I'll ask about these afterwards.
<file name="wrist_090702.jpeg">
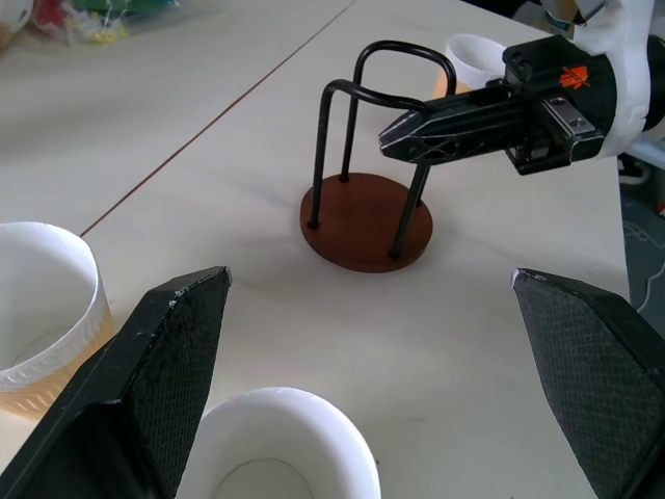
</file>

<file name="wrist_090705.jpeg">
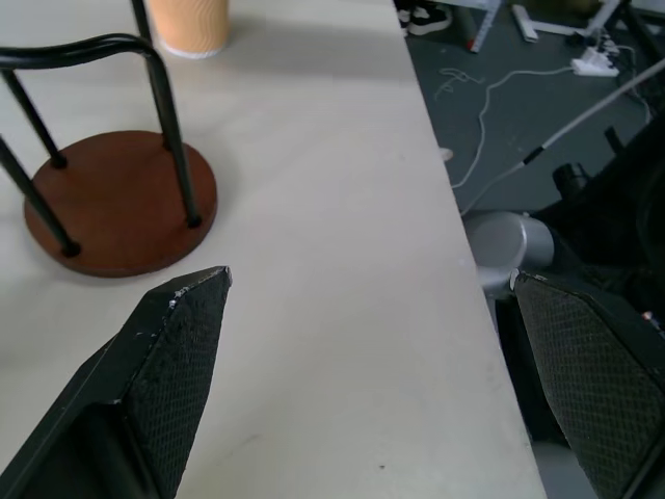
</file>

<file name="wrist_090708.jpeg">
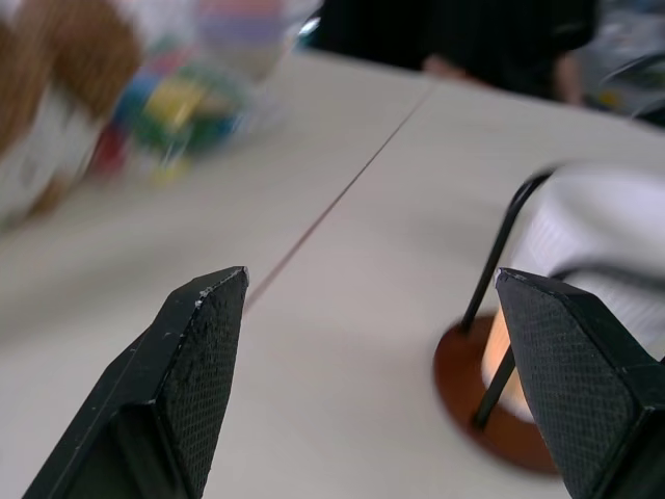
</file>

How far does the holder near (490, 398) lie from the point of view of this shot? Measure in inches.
7.6 inches
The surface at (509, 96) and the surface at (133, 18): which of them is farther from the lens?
The surface at (509, 96)
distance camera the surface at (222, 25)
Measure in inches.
18.9 inches
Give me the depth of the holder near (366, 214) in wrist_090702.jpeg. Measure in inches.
12.5 inches
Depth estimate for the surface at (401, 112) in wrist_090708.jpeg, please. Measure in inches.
20.9 inches
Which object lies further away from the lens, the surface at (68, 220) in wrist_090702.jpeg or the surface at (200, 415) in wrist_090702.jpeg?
The surface at (68, 220) in wrist_090702.jpeg
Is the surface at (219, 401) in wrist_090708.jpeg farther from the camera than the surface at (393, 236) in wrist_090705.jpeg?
No
